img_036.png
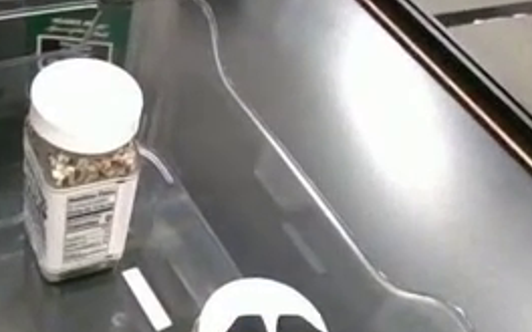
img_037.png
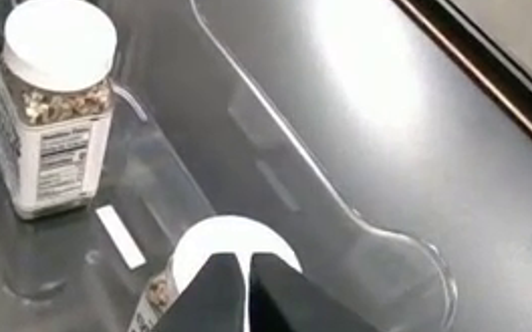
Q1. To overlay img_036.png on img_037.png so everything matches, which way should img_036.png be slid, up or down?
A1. up

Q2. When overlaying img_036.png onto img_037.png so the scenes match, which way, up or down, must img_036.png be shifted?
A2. up

